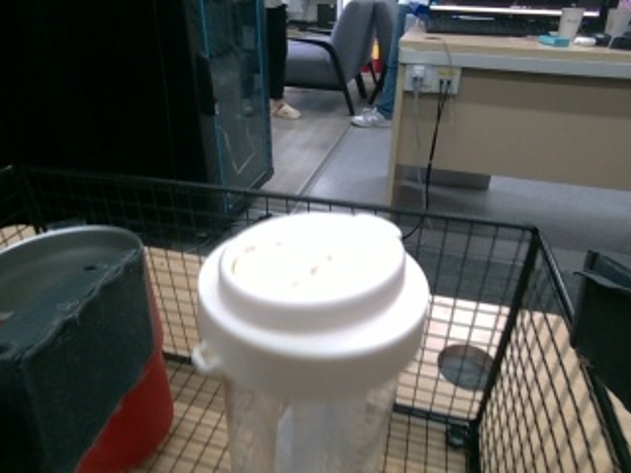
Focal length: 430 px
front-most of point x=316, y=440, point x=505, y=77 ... Point x=316, y=440.
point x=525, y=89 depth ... 133 cm.
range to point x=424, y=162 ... 153 cm.
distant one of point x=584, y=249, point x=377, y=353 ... Point x=584, y=249.
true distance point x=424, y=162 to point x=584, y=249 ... 76 cm.
